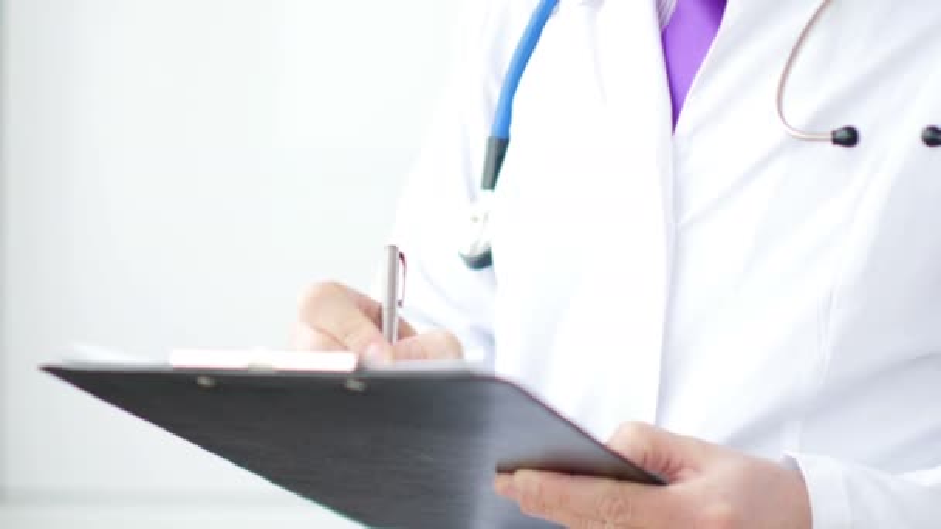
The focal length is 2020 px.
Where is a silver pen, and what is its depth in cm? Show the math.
Pixel: (393, 293)
Endpoints: (390, 342), (395, 246)
Span in pixels = sqrt((395 - 390)^2 + (342 - 246)^2) = 96 px
True span ≈ 6.8 cm
Depth = focal length * true span / span in pixels = 2020 * 6.8 / 96 = 143.1 cm
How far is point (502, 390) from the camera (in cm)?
106.7
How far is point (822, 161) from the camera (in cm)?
138.7
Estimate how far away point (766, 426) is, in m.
1.383
